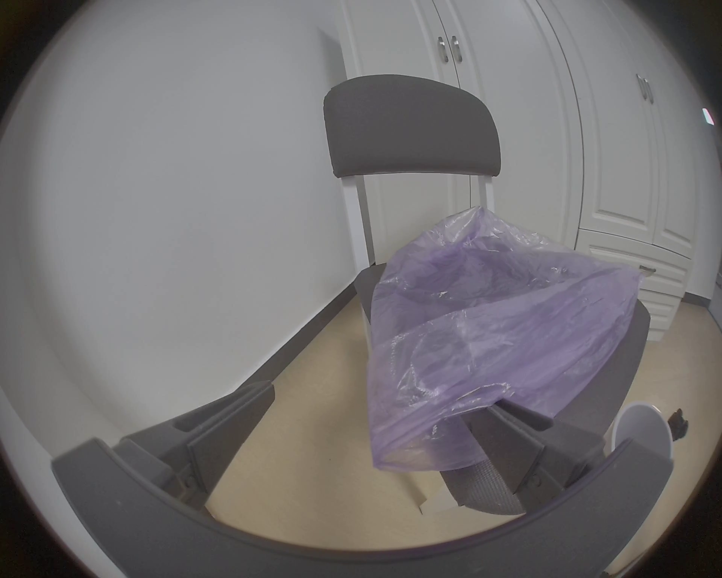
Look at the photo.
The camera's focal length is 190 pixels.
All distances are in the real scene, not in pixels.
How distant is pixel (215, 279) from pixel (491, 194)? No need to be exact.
0.76 m.
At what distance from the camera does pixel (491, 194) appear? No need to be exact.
0.38 m.
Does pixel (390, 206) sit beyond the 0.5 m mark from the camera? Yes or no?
Yes.
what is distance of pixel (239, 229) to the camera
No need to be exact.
0.52 m.
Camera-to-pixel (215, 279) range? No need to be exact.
0.48 m.
